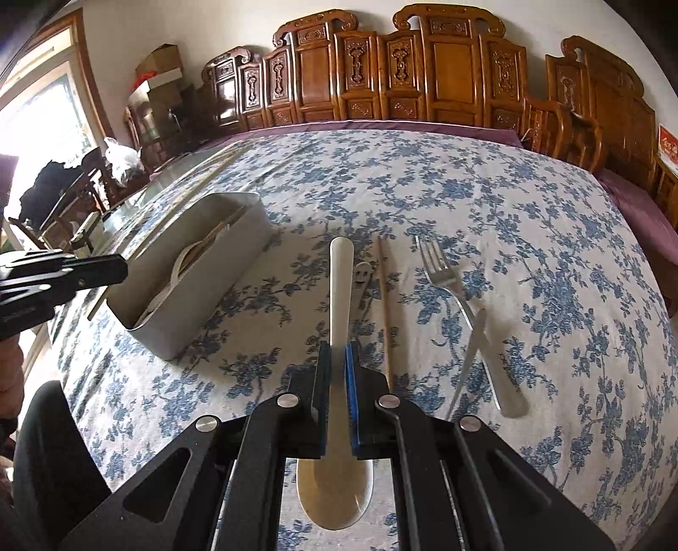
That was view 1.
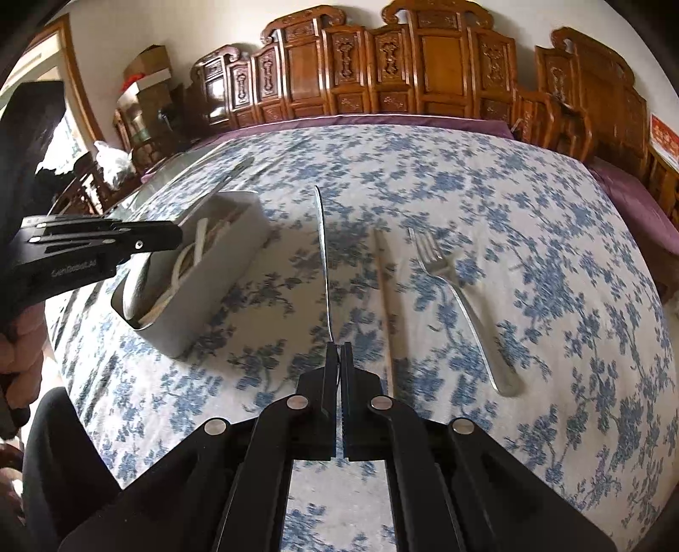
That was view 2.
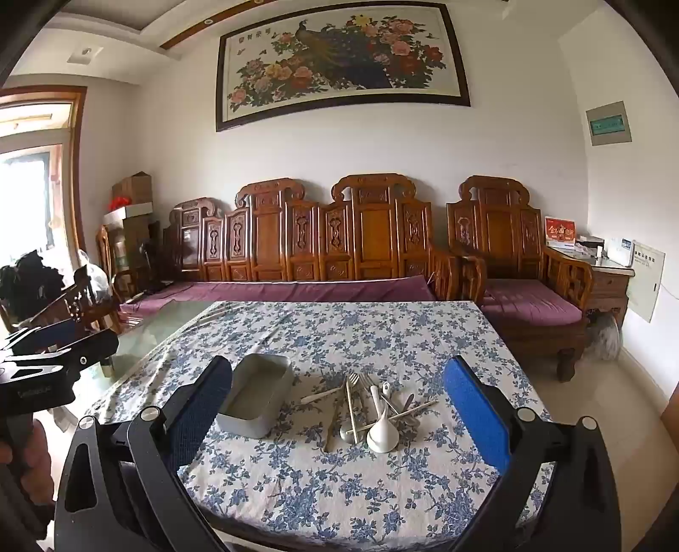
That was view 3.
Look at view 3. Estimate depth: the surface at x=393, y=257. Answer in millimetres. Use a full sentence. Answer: Along the camera's viewing axis, the surface at x=393, y=257 is 1552 mm out.
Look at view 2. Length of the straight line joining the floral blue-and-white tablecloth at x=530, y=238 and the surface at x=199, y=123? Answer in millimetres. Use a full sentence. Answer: Going straight from the floral blue-and-white tablecloth at x=530, y=238 to the surface at x=199, y=123 covers 2090 mm.
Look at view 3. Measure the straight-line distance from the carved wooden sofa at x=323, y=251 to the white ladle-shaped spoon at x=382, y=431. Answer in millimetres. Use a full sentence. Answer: The distance separating the carved wooden sofa at x=323, y=251 and the white ladle-shaped spoon at x=382, y=431 is roughly 1334 mm.
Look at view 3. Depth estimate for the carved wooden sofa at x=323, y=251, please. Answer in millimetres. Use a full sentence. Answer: The camera's distance to the carved wooden sofa at x=323, y=251 comes out to 1628 mm.
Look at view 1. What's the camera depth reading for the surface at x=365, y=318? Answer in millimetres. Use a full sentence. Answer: The distance from the camera to the surface at x=365, y=318 is 211 mm.
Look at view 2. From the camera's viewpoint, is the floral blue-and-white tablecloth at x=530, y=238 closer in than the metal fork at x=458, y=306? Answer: no
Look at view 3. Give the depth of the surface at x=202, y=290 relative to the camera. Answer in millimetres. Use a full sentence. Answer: Seen from the camera, the surface at x=202, y=290 lies at a depth of 1581 mm.
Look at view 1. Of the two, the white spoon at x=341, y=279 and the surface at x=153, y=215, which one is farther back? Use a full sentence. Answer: Given the white spoon at x=341, y=279 and the surface at x=153, y=215, the farther one from the lens is the surface at x=153, y=215.
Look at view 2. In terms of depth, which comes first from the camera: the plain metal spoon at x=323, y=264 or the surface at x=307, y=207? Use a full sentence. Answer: Of the two, the plain metal spoon at x=323, y=264 and the surface at x=307, y=207, the one nearest the camera is the plain metal spoon at x=323, y=264.
